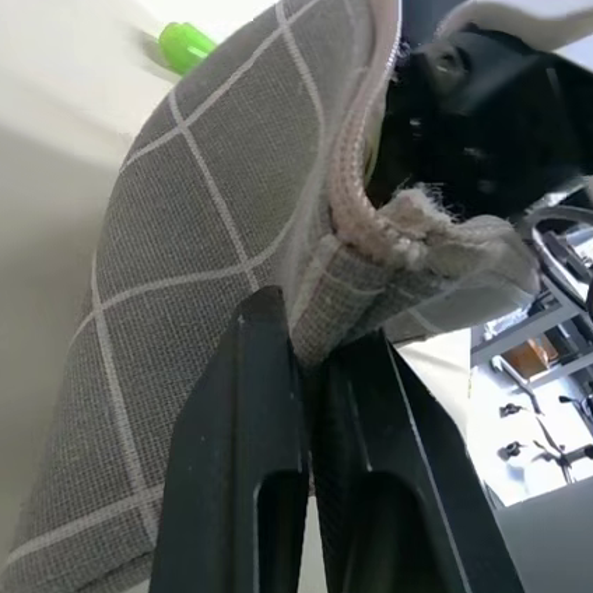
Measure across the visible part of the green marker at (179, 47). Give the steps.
True span ≈ 2.7 cm
Endpoints: (166, 61), (198, 29)
Apparent span = √((198 − 166)² + (61 − 29)²) = 45 px
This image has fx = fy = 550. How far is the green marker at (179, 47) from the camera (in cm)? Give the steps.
Distance = focal length × true span ÷ apparent span = 550 × 2.7 ÷ 45 = 33.0 cm
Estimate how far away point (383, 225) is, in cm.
6.0
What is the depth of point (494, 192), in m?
0.145
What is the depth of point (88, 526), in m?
0.089
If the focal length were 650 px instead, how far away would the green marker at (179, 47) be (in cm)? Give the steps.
Distance = focal length × true span ÷ apparent span = 650 × 2.7 ÷ 45 = 39.0 cm
